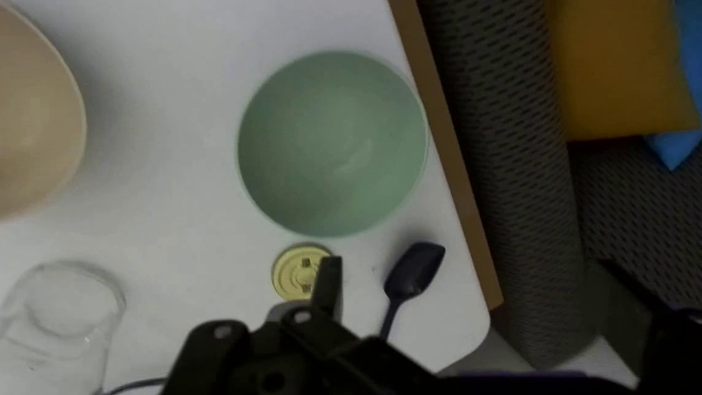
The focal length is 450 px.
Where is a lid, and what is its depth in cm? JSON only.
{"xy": [292, 274], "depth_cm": 44.5}
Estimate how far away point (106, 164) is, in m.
0.354
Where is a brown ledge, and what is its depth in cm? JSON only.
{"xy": [464, 201], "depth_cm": 53.4}
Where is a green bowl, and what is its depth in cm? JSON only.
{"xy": [334, 147], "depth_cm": 39.9}
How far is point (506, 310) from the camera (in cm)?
72.9
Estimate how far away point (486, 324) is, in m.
0.567
